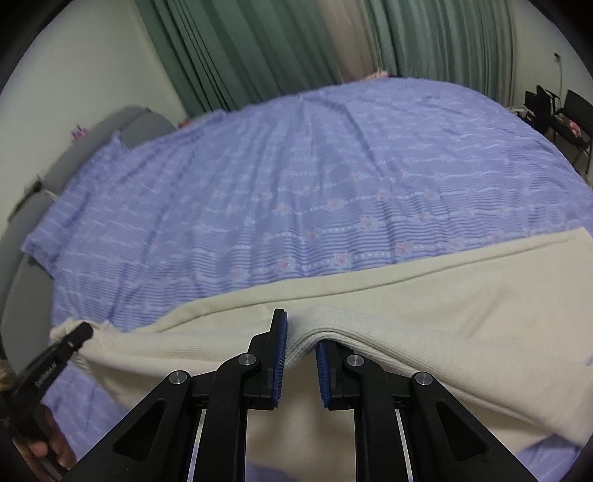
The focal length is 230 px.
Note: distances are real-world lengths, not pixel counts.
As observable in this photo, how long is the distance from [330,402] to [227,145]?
2.611 feet

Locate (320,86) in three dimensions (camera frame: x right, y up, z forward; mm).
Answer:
(175, 1441, 1578)

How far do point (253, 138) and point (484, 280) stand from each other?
710mm

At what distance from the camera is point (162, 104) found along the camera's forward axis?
4.863 ft

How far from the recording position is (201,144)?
80.1 cm

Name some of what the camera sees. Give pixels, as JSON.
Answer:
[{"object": "dark chair", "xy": [563, 111]}]

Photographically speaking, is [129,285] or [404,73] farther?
[404,73]

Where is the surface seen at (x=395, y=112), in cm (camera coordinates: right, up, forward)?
(29.2, 43.8, 56.0)

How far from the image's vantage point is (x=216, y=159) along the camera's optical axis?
63.6 cm

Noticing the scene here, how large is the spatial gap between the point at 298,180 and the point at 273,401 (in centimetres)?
41.4

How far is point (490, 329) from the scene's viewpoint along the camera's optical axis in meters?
0.190

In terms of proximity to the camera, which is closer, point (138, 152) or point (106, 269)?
point (106, 269)

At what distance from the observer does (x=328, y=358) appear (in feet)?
0.260

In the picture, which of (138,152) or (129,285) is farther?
(138,152)

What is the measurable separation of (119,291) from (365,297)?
0.488 metres

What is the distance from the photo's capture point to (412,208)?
325mm

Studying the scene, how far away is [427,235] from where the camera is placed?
0.958 feet

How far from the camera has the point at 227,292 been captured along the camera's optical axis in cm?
33.0
